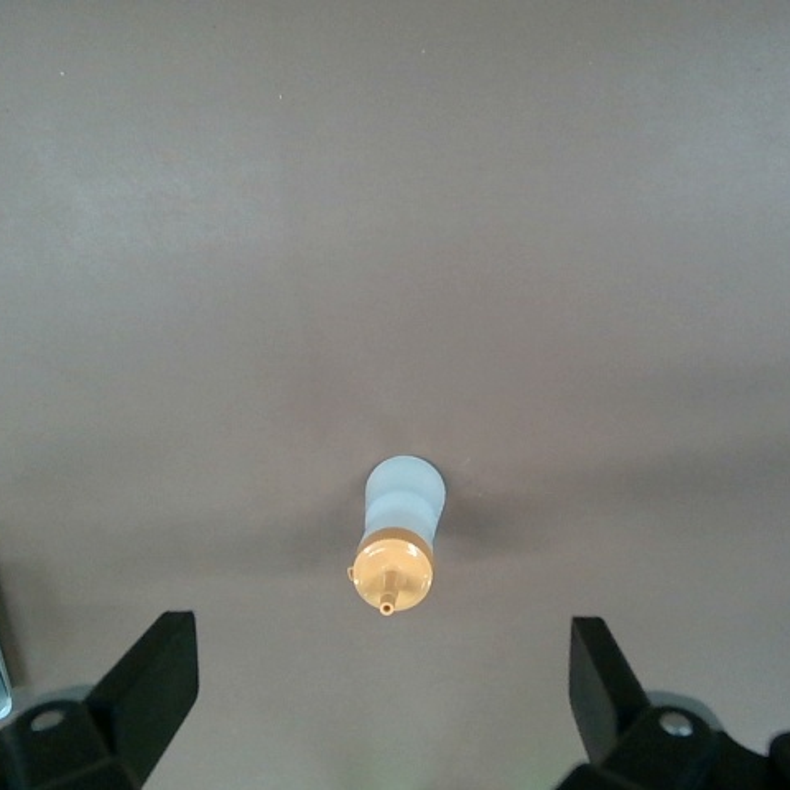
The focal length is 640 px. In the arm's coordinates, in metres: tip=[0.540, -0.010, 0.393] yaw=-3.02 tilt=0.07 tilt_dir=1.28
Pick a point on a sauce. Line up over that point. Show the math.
Sauce: pixel (397, 545)
Where the gripper would land: (426, 383)
Offset right in the picture ≈ -0.017 m
Offset up in the picture ≈ -0.083 m
Picture right, in the arm's axes = (cos(yaw), sin(yaw)) = (cos(-3.02), sin(-3.02)) = (-0.993, -0.121)
Picture up, in the arm's axes = (-sin(yaw), cos(yaw)) = (0.121, -0.993)
Move = offset right · picture right + offset up · picture up = -0.017 · (-0.993, -0.121) + (-0.083) · (0.121, -0.993) = (0.007, 0.084) m
New position = tip + move = (0.540, -0.010) + (0.007, 0.084) = (0.547, 0.074) m
Distance to move = √(0.007² + 0.084²) = 0.084 m
Already lined up (within 0.02 m)? 0.084 ≥ 0.02, so no
